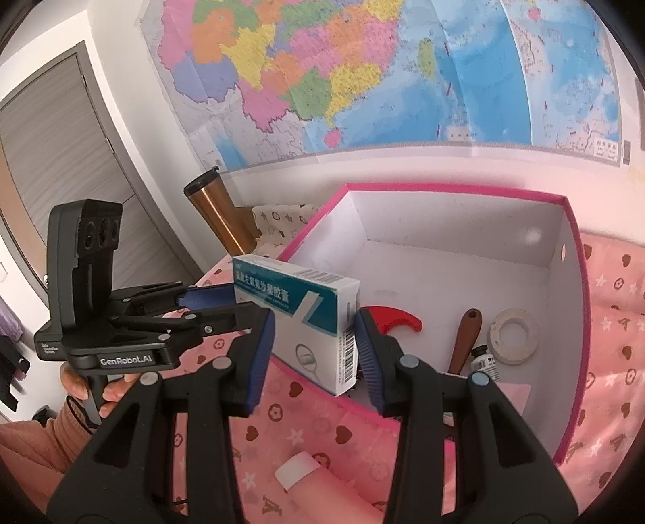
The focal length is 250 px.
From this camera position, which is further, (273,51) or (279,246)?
(279,246)

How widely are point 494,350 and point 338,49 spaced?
38.0 centimetres

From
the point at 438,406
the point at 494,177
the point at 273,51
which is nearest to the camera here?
the point at 438,406

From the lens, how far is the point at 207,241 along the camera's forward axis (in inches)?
49.42

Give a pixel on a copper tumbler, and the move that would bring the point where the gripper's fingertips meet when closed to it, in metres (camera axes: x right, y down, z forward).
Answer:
(219, 214), offset (-0.189, -0.115, 0.344)

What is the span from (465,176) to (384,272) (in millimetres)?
170

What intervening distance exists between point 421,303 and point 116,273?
147.0 centimetres

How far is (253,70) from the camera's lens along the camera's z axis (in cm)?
32.7

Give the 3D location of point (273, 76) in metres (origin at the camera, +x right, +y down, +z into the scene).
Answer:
(-0.061, -0.279, 0.317)

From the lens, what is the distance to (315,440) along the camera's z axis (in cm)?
19.5

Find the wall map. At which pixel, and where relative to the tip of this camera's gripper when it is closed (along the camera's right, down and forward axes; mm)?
[362, 72], offset (60, -258, 111)

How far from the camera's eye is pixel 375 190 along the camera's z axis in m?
0.311

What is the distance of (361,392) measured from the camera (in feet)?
0.710

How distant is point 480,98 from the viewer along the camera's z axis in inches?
7.00

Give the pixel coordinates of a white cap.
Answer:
(296, 471)

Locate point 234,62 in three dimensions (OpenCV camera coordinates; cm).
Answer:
(-14.2, -34.4, 33.2)

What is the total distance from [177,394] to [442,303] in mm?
273

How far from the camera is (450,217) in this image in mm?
267

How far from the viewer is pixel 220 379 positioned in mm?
68

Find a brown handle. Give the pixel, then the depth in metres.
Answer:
(463,338), 0.200 metres

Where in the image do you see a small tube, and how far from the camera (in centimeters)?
[485,360], 16.4 centimeters

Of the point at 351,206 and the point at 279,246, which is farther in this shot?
the point at 279,246
